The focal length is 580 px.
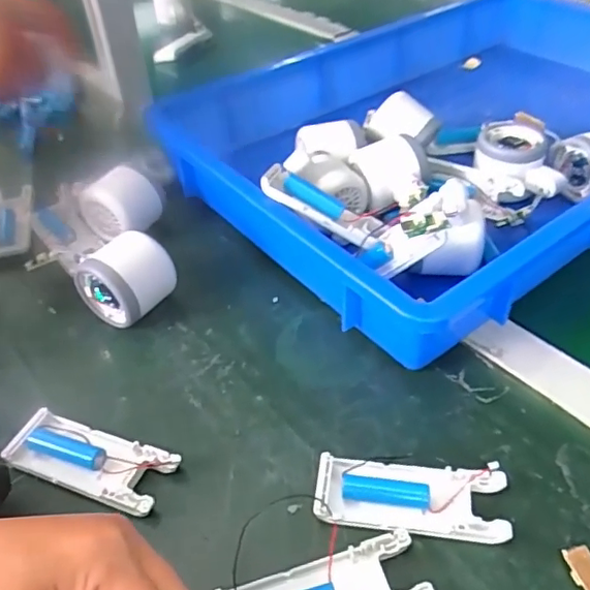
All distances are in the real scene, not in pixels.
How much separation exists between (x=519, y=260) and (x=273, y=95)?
0.341 metres

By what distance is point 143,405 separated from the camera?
1.282 feet

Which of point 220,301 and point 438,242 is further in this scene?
point 220,301

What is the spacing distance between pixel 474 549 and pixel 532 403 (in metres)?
0.110

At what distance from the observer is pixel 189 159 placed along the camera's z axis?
474 mm

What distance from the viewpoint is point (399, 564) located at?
31.0 cm

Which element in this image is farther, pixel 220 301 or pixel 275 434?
pixel 220 301

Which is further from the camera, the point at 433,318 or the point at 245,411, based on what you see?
the point at 245,411

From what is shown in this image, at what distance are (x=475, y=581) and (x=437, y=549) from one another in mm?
24

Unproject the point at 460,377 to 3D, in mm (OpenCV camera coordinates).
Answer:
(113, 56, 393)

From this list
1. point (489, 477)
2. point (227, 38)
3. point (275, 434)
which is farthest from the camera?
point (227, 38)

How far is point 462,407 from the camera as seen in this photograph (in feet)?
1.240

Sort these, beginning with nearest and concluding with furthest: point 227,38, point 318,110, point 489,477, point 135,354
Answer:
point 489,477
point 135,354
point 318,110
point 227,38

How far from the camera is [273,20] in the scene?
0.911 meters

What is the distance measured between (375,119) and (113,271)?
0.287m

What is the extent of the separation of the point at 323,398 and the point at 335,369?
2.6 centimetres

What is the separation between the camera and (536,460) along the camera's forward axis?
0.348 m

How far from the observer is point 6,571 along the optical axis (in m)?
0.234

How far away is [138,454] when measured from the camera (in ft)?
1.175

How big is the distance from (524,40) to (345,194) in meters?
0.430

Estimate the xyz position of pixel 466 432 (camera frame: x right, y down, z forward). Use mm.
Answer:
(108, 87, 363)

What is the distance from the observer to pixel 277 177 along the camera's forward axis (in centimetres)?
44.2

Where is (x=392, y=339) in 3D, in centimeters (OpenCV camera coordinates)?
(6.5, 3.0, 38.8)
